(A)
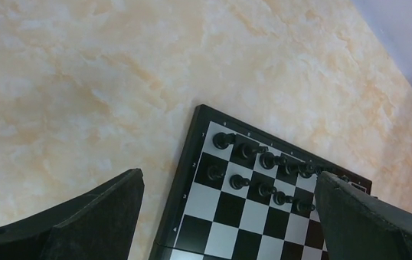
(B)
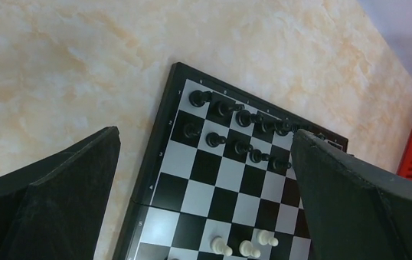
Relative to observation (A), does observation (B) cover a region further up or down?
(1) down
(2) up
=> (1) down
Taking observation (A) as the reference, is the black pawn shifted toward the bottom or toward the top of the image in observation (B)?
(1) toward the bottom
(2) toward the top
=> (2) toward the top
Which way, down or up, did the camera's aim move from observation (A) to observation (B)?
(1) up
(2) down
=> (2) down
